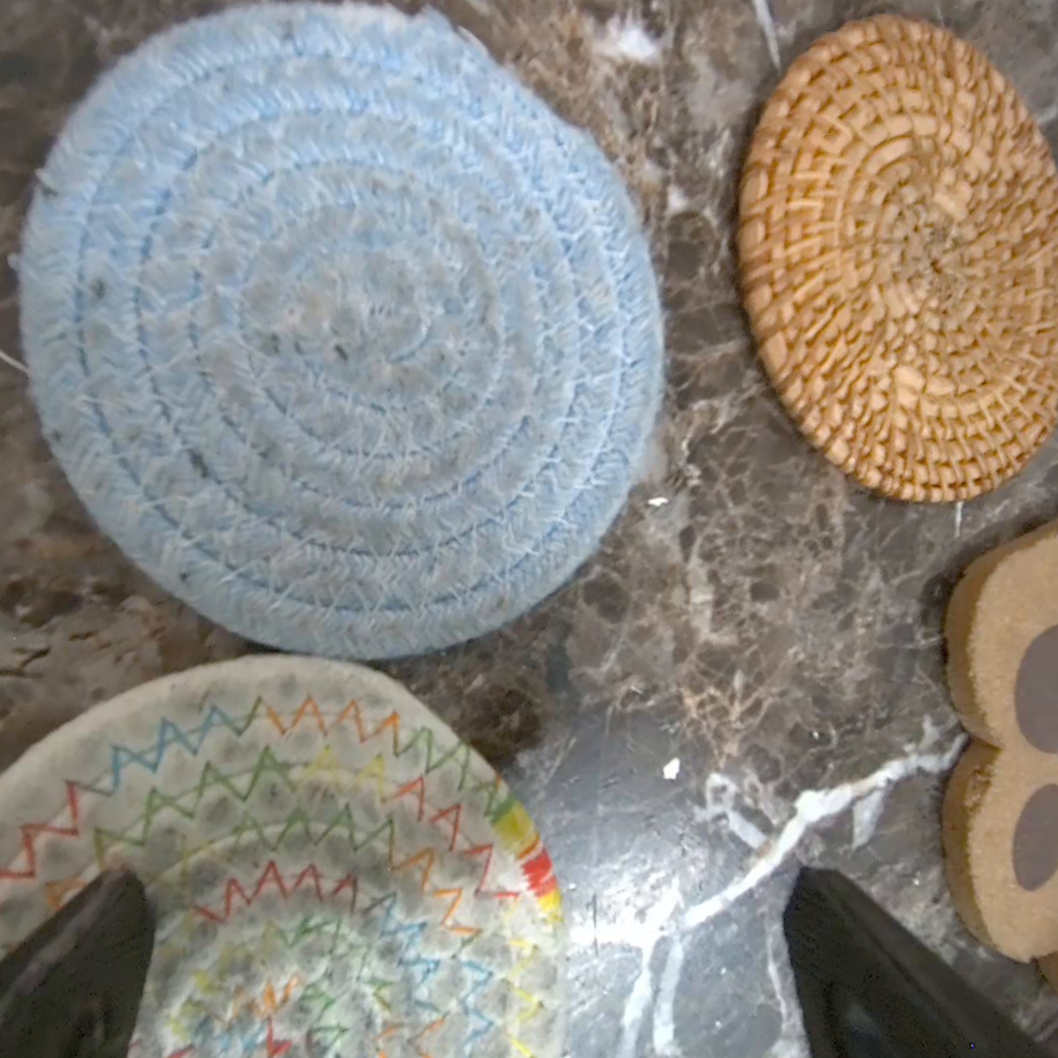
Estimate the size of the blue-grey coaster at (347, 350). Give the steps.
Real span: about 10.4 cm
Edge pixels: (138, 562), (532, 94)
Span in the image = sqrt((532 - 138)^2 + (562 - 94)^2) = 612 px
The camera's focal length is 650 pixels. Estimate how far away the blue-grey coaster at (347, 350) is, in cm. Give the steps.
Depth = focal length * real span / span in the image = 650 * 10.4 / 612 = 11.0 cm
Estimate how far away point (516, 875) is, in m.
0.115
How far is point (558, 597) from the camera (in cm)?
12.6
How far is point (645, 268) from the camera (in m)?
0.126
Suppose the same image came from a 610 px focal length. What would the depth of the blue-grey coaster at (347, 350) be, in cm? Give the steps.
Depth = focal length * real span / span in the image = 610 * 10.4 / 612 = 10.4 cm
